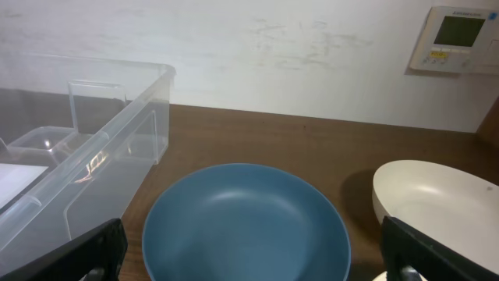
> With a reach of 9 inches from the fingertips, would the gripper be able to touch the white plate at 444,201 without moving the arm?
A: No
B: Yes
A: No
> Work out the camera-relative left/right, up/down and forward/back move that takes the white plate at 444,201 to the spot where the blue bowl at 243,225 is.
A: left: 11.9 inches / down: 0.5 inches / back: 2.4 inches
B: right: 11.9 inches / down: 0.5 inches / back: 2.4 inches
A: left: 11.9 inches / down: 0.5 inches / back: 2.4 inches
